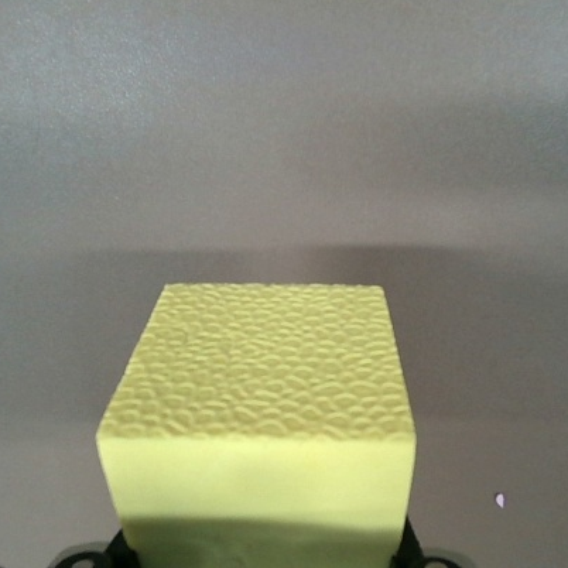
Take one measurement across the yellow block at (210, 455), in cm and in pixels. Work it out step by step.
Physical size ≈ 5.9 cm
Edge pixels: (100, 454), (413, 457)
Size in the image = √((413 − 100)² + (457 − 454)²) = 313 px
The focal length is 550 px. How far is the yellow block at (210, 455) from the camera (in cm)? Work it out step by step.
Depth = focal length × physical size ÷ size in the image = 550 × 5.9 ÷ 313 = 10.4 cm
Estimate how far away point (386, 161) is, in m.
0.212
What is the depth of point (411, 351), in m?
0.241
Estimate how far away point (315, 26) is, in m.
0.196
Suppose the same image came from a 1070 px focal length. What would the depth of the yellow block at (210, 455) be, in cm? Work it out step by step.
Depth = focal length × physical size ÷ size in the image = 1070 × 5.9 ÷ 313 = 20.2 cm
